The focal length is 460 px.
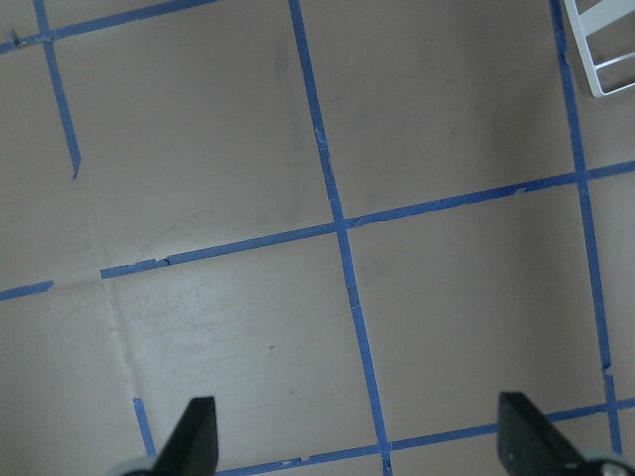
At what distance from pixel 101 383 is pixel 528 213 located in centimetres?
47.2

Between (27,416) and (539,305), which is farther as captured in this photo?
(27,416)

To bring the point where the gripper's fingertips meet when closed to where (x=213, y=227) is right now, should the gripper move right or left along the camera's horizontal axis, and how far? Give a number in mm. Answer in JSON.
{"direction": "left", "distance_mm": 118}

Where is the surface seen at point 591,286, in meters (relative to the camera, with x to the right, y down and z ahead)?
(0.272, 0.048, 0.460)

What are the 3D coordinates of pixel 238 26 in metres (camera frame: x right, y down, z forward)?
(-0.077, -0.203, 0.441)

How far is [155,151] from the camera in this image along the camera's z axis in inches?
18.02

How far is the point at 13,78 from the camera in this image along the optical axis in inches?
17.84

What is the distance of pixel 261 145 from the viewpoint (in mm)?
453

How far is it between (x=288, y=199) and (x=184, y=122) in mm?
127

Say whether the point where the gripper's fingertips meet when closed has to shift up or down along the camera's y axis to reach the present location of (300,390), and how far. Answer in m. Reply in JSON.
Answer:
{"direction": "down", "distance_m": 0.102}

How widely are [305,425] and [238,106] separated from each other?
0.335 m

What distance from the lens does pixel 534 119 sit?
1.451 feet

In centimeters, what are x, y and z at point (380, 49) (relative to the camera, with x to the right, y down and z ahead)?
(5.8, -18.0, 43.9)

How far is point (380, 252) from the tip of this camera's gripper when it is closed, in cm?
31.0

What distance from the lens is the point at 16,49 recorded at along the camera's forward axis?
450 mm

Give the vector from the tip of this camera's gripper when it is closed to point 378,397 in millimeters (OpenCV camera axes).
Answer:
(50, 108, 321)

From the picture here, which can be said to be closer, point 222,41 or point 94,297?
point 222,41

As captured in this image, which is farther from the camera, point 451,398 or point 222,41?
point 451,398

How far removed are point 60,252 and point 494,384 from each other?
0.467 meters

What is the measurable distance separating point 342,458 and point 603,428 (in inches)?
10.79

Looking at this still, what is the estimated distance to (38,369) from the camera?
1.603 ft

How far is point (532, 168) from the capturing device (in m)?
0.448

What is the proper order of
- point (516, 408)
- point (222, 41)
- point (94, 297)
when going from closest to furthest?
1. point (516, 408)
2. point (222, 41)
3. point (94, 297)

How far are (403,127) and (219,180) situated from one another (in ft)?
0.616

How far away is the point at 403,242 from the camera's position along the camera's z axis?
46.1 cm

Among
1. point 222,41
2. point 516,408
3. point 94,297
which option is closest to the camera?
point 516,408

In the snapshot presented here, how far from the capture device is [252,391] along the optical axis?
0.485 m
